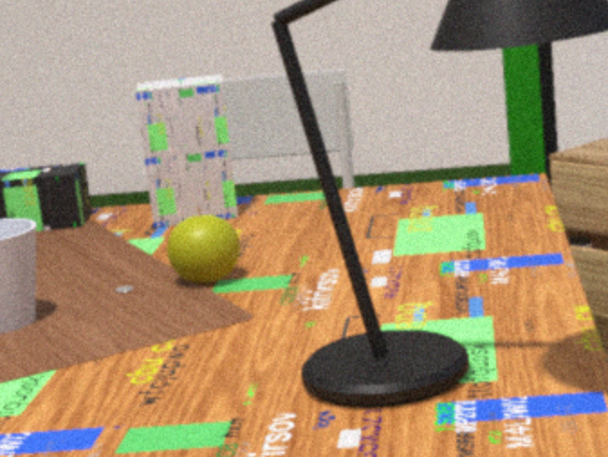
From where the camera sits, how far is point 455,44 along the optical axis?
0.866m

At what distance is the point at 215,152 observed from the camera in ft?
5.161

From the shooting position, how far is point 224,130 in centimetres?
156.8

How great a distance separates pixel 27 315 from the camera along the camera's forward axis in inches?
49.49

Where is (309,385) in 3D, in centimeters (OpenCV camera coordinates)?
(0.4, 11.9, 99.3)

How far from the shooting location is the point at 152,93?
61.05 inches

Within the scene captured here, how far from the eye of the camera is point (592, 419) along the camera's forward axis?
0.895 meters

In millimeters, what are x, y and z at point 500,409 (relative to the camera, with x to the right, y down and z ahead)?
(142, 131, 933)

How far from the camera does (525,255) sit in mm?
1304

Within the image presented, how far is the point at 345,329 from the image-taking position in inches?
45.05

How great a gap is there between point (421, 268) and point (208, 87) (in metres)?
0.400

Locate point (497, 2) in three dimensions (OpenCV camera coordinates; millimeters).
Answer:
(128, -150, 850)

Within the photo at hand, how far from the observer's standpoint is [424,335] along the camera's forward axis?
1052mm

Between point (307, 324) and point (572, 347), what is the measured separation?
0.830ft
